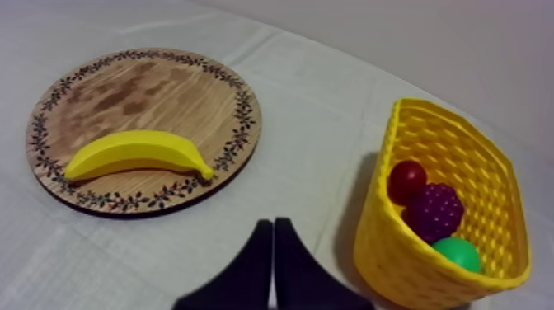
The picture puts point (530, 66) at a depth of 47.9 centimeters.
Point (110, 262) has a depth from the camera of 23.7 centimeters.
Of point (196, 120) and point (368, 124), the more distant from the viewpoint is point (368, 124).
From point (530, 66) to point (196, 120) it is 61.6 centimeters.
